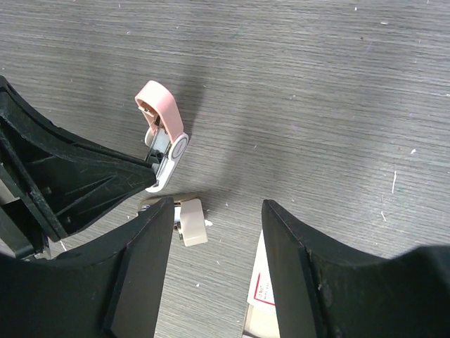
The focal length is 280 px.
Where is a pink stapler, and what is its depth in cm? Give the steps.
Position in the image: (166, 139)
Endpoints: (144, 137), (184, 132)
Size in the image = √((184 - 144)² + (137 - 132)²) = 40 px
True size ≈ 3.4 cm
Distance from the camera = focal length · true size / size in the image = 280 · 3.4 / 40 = 23.8 cm
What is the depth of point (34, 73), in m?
0.283
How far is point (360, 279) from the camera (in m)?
0.046
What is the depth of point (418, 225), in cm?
20.0
